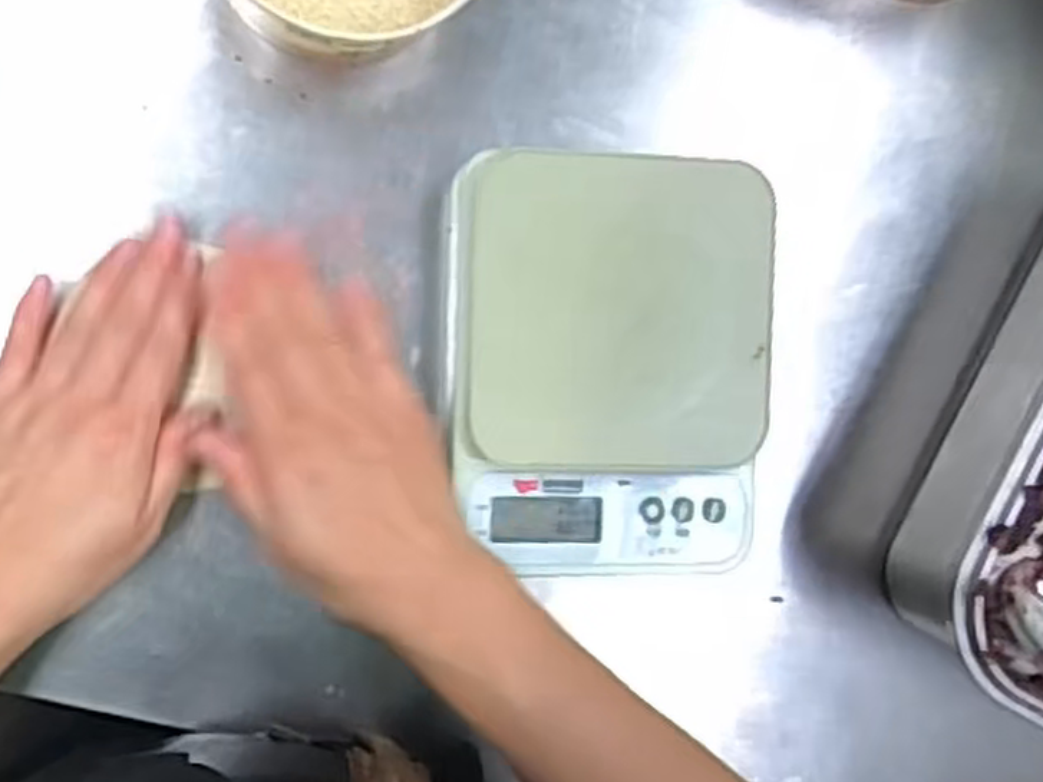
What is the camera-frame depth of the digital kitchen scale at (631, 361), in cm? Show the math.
Opposite edges: (609, 152), (609, 573)
Actual size across the view: about 19.3 cm
Apparent size = 573 - 152 = 421 px
Focal length: about 1050 px
Depth = focal length * actual size / apparent size = 1050 * 19.3 / 421 = 48.1 cm
